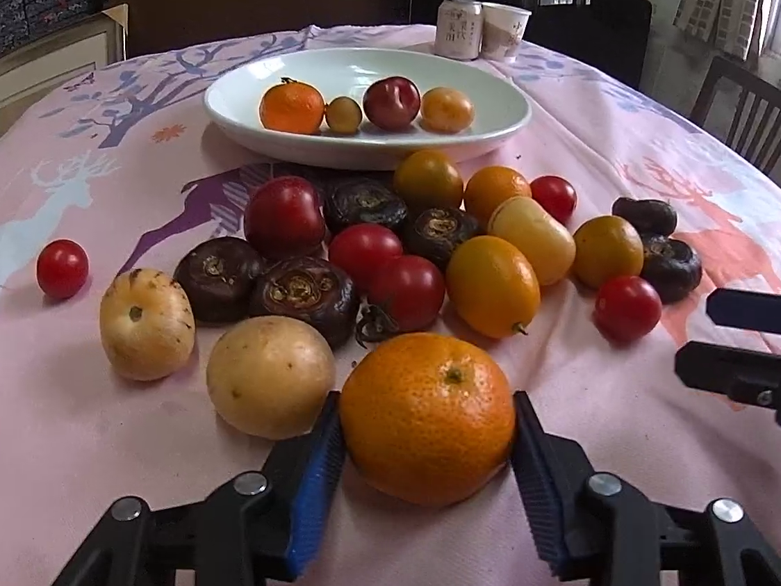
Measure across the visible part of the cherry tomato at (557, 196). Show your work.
Physical size: about 2.8 cm
Edges: (538, 177), (573, 212)
Size in the image = sqrt((573 - 538)^2 + (212 - 177)^2) = 49 px
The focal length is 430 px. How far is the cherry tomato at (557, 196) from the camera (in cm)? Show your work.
Distance = focal length * physical size / size in the image = 430 * 2.8 / 49 = 24.6 cm
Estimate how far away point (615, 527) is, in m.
0.061
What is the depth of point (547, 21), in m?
1.187
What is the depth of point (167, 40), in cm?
90.8
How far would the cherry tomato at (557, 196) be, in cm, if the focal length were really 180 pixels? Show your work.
Distance = focal length * physical size / size in the image = 180 * 2.8 / 49 = 10.3 cm
